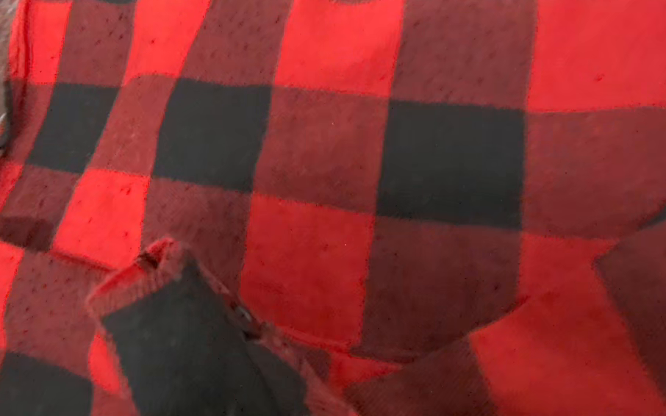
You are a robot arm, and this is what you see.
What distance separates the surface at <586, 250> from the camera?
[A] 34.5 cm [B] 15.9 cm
[B]
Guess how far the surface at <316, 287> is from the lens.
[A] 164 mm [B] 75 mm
[A]
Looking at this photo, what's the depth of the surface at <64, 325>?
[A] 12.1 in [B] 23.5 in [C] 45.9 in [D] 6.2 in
[D]
